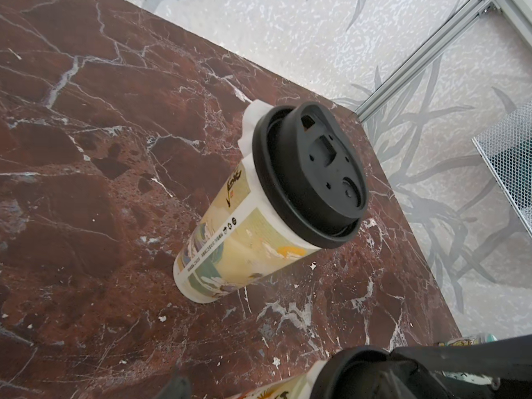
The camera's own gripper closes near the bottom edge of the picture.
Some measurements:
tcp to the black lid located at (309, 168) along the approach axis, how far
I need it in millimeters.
82mm.
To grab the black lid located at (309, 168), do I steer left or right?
Right.
